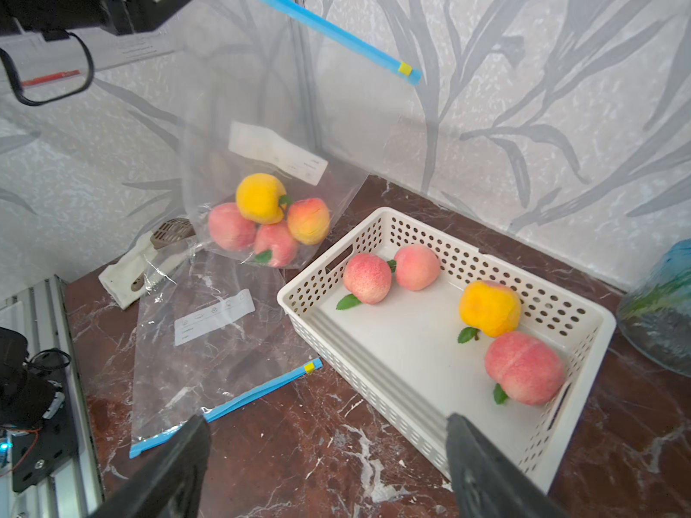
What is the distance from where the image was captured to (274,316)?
490mm

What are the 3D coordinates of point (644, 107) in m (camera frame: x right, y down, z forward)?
(0.379, -0.180, 0.401)

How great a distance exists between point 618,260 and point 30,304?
1079mm

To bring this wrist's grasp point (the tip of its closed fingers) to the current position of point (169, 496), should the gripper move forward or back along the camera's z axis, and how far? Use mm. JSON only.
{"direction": "back", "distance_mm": 26}

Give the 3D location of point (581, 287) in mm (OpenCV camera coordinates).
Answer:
(375, 43, 492)

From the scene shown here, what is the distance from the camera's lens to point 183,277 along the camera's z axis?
1.838 feet

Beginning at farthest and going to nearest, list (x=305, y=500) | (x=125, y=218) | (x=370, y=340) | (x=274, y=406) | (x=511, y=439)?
1. (x=125, y=218)
2. (x=370, y=340)
3. (x=274, y=406)
4. (x=511, y=439)
5. (x=305, y=500)

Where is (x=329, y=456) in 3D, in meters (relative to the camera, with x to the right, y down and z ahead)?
(-0.020, 0.225, 0.353)

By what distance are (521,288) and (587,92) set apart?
270 mm

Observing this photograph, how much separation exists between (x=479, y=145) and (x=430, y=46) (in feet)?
0.623

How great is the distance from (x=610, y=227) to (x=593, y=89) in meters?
0.198

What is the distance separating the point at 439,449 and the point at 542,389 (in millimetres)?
145

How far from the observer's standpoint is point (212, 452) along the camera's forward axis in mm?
359

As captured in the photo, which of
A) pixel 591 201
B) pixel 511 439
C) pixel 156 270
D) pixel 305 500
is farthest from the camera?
pixel 156 270

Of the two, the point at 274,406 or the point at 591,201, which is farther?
the point at 591,201

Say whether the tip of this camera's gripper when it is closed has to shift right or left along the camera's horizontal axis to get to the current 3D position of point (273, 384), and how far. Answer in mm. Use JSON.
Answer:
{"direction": "left", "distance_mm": 97}

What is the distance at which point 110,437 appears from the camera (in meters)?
0.376

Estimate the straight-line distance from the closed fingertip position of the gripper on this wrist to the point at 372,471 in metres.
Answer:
0.308

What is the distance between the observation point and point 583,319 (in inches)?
15.27

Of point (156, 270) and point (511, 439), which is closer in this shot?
point (511, 439)

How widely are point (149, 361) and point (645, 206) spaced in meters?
0.776

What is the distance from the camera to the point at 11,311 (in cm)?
53.3

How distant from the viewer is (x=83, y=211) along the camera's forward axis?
586mm

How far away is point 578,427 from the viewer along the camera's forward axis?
0.363 m

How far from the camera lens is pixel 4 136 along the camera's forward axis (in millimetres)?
464

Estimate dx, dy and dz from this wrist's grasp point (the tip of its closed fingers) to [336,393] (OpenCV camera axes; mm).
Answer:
(-7, 122, 307)
